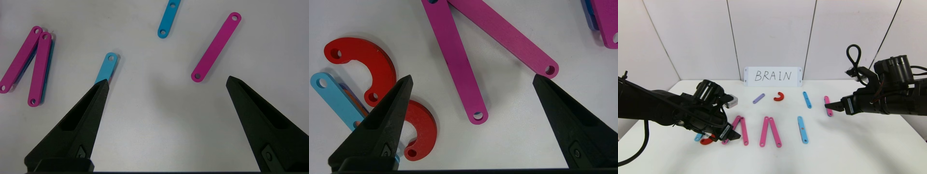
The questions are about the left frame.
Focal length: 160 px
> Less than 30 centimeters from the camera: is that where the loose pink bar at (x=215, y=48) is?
Yes
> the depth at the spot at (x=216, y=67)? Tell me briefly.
Estimated at 25.3 centimeters.
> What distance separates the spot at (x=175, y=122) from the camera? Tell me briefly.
Around 24.6 centimeters.
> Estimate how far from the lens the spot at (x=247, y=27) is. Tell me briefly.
Approximately 25.7 centimeters.
